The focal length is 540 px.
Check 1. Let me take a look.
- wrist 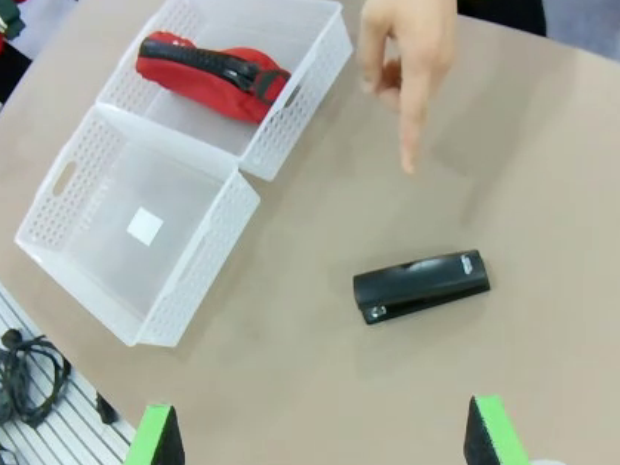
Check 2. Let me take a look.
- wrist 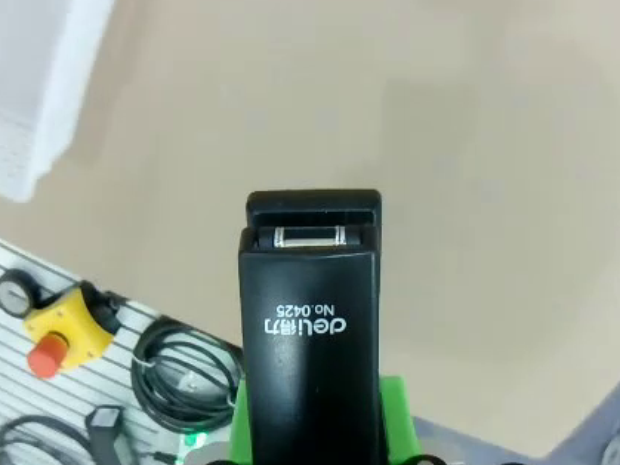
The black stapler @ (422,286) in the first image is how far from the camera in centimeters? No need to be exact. 45cm
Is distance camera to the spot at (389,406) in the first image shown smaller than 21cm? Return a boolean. False
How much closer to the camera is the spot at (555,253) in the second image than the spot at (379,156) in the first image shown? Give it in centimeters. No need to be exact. 19cm
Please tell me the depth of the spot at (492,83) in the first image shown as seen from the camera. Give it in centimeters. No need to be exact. 53cm
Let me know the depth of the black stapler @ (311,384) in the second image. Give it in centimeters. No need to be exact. 10cm
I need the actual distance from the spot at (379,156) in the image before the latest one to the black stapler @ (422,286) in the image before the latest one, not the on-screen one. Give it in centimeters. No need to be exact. 17cm
